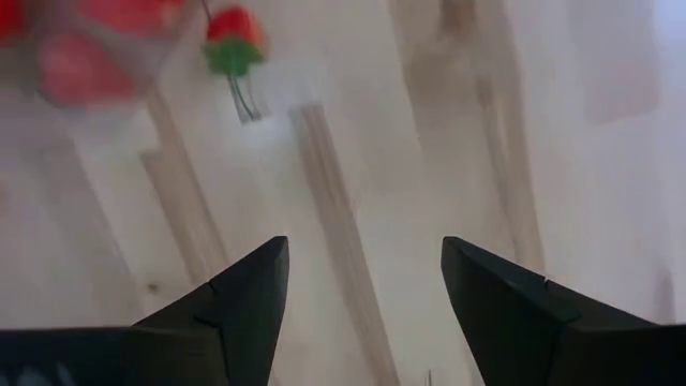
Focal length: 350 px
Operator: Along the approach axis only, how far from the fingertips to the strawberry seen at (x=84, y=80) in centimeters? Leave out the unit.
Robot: 8.7
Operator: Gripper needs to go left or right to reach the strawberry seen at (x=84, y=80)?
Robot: left
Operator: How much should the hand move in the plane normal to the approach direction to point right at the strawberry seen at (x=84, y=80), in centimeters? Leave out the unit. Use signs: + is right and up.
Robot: (-14.1, 4.6)
